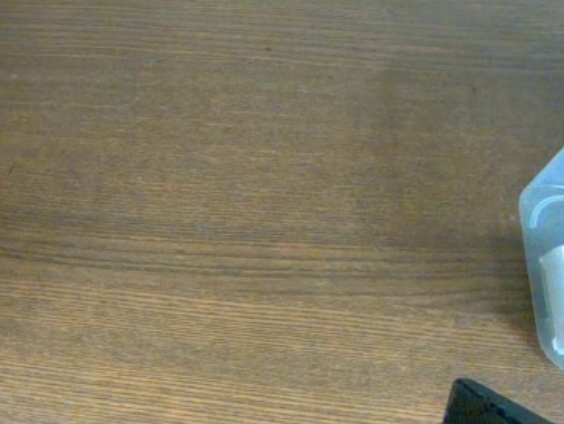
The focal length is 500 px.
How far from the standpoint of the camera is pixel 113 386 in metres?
0.265

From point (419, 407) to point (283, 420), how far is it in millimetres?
72

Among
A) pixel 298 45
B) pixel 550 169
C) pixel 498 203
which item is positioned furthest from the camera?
pixel 298 45

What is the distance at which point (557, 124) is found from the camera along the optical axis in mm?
367

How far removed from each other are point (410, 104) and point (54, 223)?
0.254 meters

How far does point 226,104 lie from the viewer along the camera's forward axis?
35.8 cm

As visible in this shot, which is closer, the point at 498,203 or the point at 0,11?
the point at 498,203

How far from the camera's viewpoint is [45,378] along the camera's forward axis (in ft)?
0.863

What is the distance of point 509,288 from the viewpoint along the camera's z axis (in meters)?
0.310

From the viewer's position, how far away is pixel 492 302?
30.5cm

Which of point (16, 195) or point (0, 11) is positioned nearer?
point (16, 195)

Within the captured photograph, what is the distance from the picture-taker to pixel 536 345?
0.969ft

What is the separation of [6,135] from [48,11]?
12.4 centimetres

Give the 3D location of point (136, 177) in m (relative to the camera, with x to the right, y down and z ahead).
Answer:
(-0.097, -0.023, 0.326)

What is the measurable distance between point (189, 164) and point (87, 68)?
0.119 m

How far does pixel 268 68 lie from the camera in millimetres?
375

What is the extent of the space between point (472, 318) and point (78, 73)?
0.314 meters

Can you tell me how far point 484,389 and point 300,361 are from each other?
0.197 meters

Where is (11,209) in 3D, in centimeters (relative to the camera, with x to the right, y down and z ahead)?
(-17.8, -0.2, 30.8)

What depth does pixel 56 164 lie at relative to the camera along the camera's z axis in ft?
1.069

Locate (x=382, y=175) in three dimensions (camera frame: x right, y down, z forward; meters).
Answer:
(0.063, -0.023, 0.339)

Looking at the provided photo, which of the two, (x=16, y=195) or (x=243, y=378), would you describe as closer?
(x=243, y=378)

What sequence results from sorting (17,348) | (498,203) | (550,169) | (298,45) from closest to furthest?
(17,348), (550,169), (498,203), (298,45)
